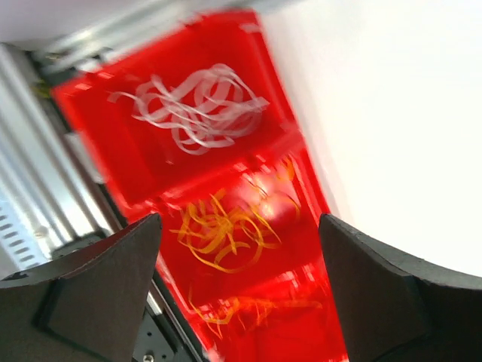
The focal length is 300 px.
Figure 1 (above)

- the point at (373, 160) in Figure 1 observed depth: 13.0 in.
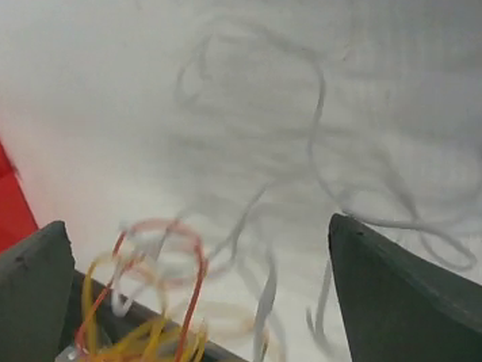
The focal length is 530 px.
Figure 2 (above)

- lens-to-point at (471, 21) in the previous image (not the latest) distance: 11.6 in.
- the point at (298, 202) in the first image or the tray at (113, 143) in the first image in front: The tray at (113, 143) in the first image.
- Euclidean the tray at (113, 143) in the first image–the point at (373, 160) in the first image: 10.7 in.
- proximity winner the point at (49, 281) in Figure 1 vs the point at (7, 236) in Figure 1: The point at (49, 281) in Figure 1.
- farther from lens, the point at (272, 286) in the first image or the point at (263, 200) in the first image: The point at (263, 200) in the first image.
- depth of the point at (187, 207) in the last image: 10.8 in.
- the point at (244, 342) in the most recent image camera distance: 12.7 in.
